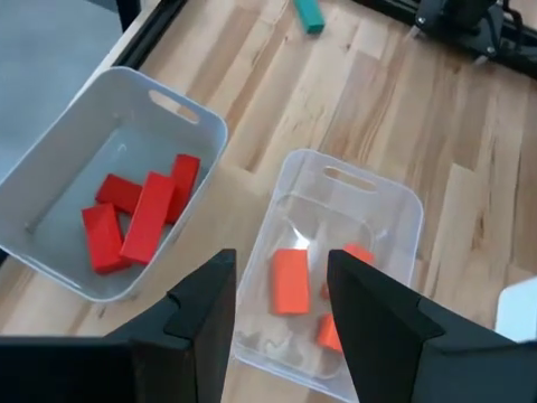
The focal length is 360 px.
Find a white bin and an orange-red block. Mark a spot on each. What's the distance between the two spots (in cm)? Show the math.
White bin: pixel (116, 134), depth ≈ 40.1 cm
Orange-red block: pixel (139, 246), depth ≈ 32.9 cm
Gap in the image plane ≈ 12.6 cm
Depth gap = 40.1 - 32.9 = 7.2 cm
Straight-line distance = sqrt(gap in the image plane^2 + depth gap^2) = sqrt(12.6^2 + 7.2^2) = 14.5 cm
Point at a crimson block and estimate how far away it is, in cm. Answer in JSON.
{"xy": [187, 163], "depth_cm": 38.6}
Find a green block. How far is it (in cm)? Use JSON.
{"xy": [313, 26], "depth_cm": 49.1}
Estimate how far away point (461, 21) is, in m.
0.504
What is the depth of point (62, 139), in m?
0.335
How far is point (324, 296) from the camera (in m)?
0.376
